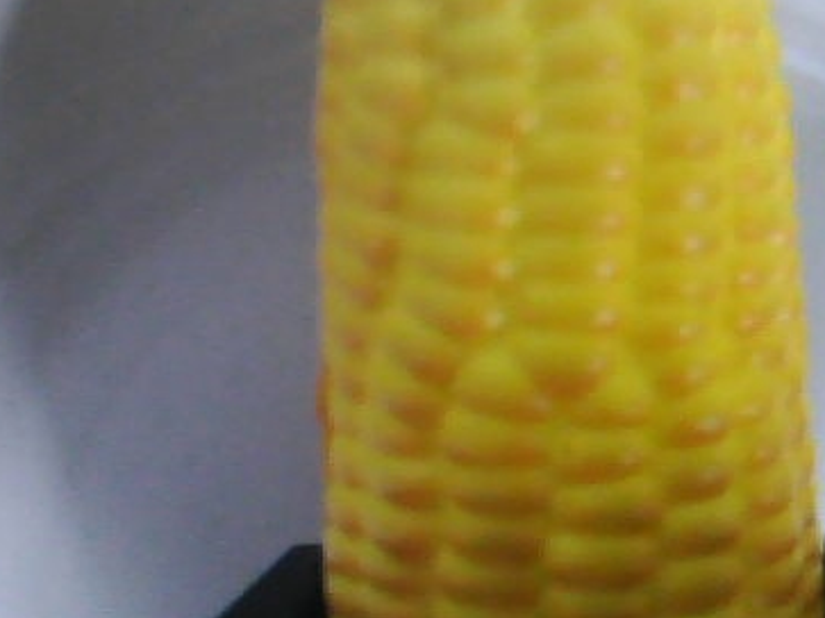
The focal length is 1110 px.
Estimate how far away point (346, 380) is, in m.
0.09
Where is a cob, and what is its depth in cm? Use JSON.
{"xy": [573, 532], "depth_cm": 8.7}
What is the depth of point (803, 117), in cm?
12.8
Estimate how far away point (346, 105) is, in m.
0.09
